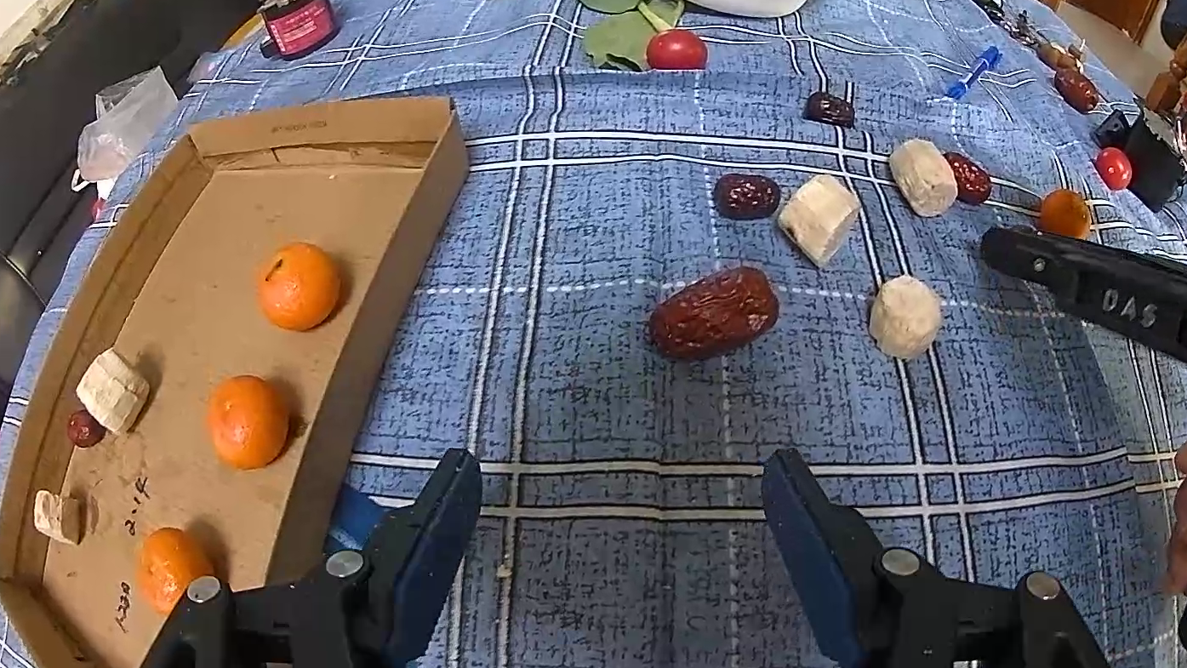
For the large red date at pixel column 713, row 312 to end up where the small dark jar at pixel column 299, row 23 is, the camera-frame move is 28.4cm to the left, 23.1cm up and 13.8cm forward.
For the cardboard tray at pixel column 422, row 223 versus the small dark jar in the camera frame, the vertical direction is down.
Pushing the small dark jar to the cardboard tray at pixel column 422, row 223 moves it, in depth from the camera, closer
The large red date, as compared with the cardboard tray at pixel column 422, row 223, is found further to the right in the image.
